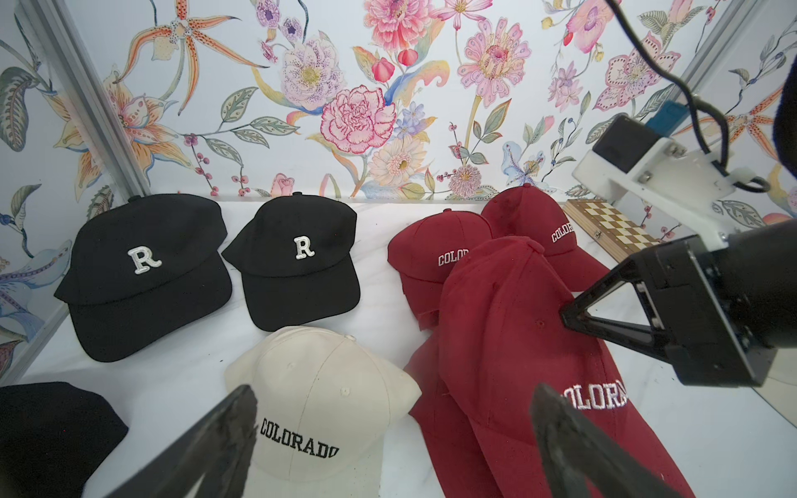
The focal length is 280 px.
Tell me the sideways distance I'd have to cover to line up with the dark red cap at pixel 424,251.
right 0.049m
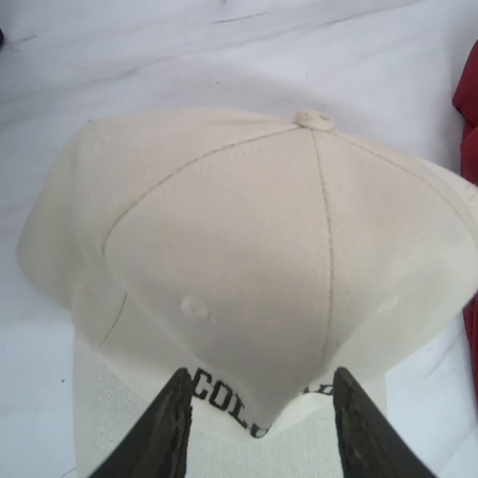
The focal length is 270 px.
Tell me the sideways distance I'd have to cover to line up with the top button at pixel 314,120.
right 0.017m
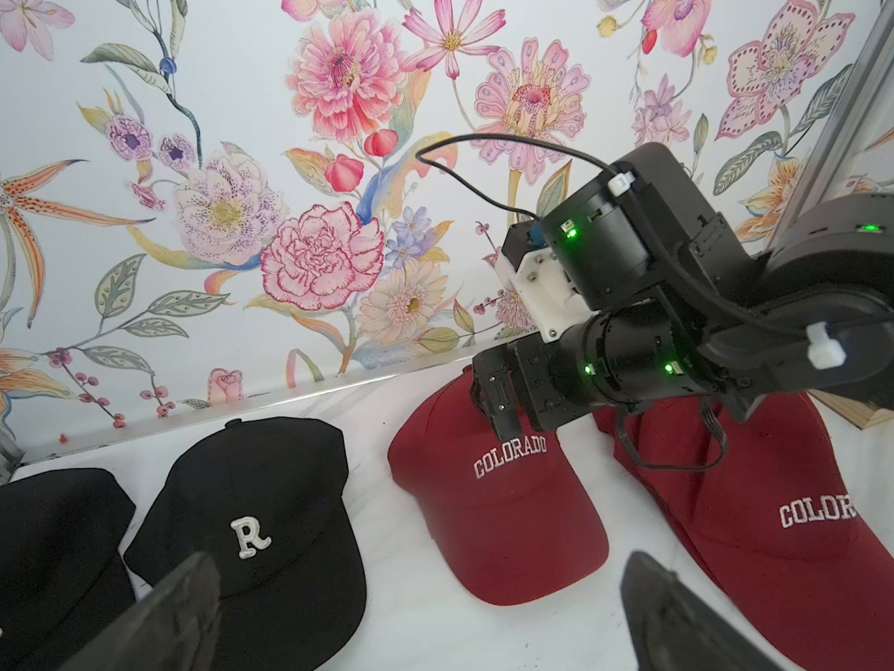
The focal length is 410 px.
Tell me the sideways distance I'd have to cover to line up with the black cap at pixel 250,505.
left 0.145m
